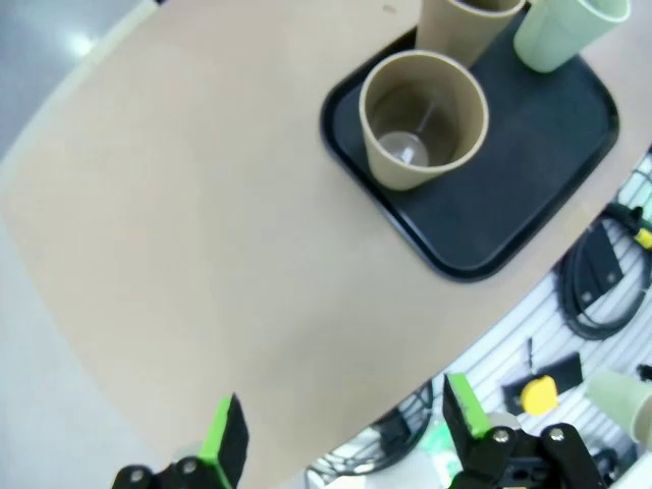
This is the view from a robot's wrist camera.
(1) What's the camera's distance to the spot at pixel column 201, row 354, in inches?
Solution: Its depth is about 16.0 in.
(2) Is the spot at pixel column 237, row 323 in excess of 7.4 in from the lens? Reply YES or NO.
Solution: YES.
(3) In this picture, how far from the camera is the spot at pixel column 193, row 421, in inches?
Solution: Close to 16.3 in.
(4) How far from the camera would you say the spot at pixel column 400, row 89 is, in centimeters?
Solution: Depth: 28.3 cm.
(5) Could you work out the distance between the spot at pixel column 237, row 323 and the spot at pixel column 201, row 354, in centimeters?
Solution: Close to 6.3 cm.
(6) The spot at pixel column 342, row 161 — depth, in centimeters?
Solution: Roughly 38.3 cm.
